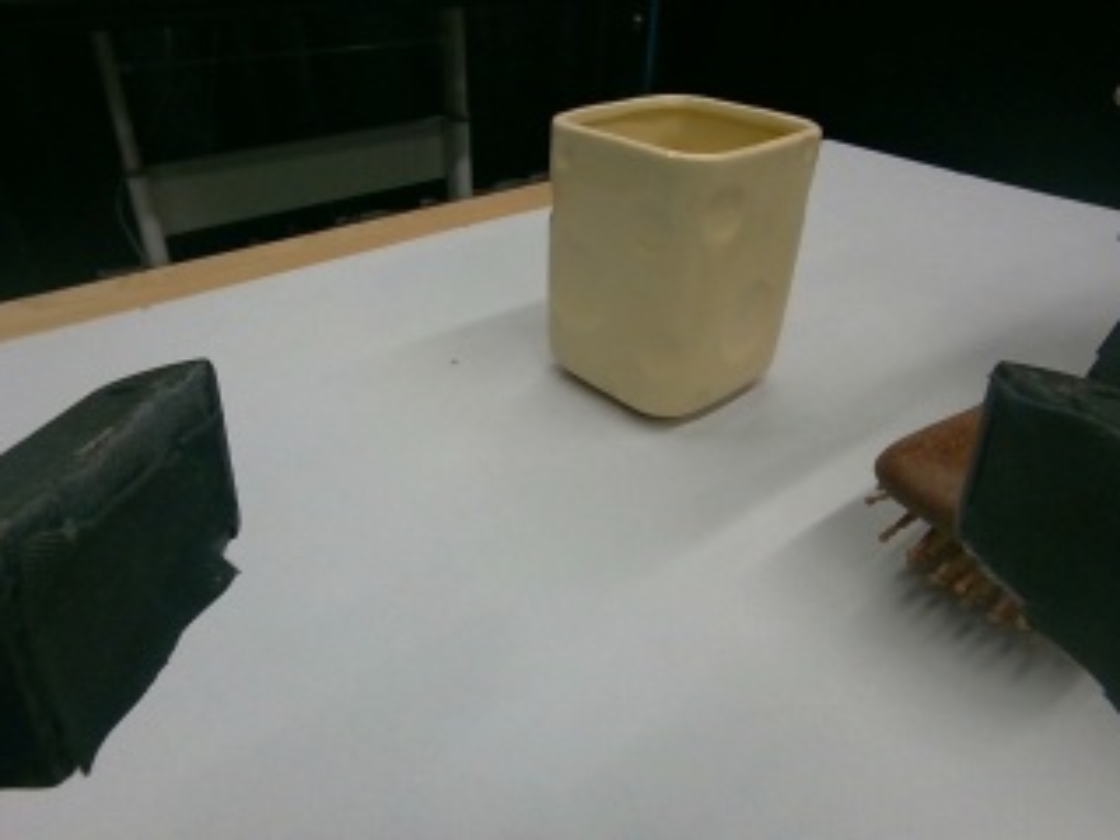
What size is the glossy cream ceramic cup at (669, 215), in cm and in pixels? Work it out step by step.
Physical size ≈ 13.4 cm
Endpoints: (632, 407), (693, 98)
Size in pixels = √((693 - 632)² + (407 - 98)²) = 315 px
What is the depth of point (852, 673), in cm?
21.0
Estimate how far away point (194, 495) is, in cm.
7.8
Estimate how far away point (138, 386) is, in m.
0.076
